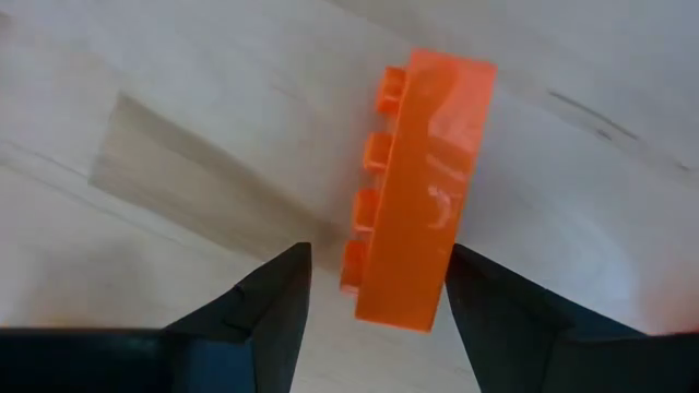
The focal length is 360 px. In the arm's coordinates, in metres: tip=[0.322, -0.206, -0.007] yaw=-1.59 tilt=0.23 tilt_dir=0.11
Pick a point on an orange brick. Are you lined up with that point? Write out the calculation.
Orange brick: at (421, 191)
Spot straight below the gripper: (384, 261)
Offset right in the image: about 0.008 m
Offset up in the image: about 0.024 m
Image right, in the arm's axes = (cos(yaw), sin(yaw)) = (cos(-1.59), sin(-1.59)) = (-0.019, -1.000)
Image up, in the arm's axes = (-sin(yaw), cos(yaw)) = (1.000, -0.019)
Move = offset right * image right + offset up * image up = 0.008 * (-0.019, -1.000) + 0.024 * (1.000, -0.019) = (0.024, -0.008) m
Goal = tip + move = (0.322, -0.206) + (0.024, -0.008) = (0.346, -0.214) m
Distance to move = sqrt(0.024^2 + (-0.008)^2) = 0.025 m
Lined up (within 0.02 m)? 0.025 >= 0.02, so no
